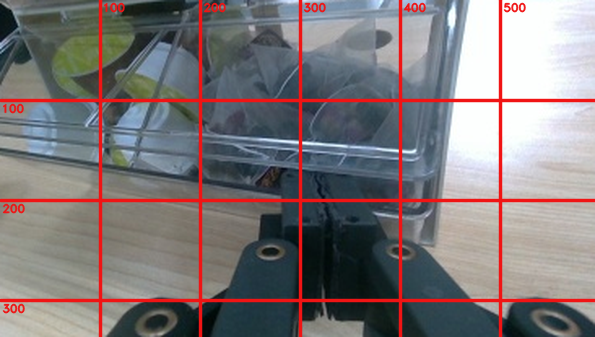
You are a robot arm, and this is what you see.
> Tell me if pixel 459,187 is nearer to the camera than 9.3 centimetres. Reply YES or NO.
NO
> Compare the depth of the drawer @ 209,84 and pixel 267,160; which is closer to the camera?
pixel 267,160
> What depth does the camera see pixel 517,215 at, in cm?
~19.8 centimetres
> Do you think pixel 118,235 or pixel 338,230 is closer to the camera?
pixel 338,230
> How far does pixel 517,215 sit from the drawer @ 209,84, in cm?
~18.7 centimetres
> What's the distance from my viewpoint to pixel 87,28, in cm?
~21.4 centimetres
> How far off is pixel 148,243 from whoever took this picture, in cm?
~22.7 centimetres
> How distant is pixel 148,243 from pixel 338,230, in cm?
~18.5 centimetres
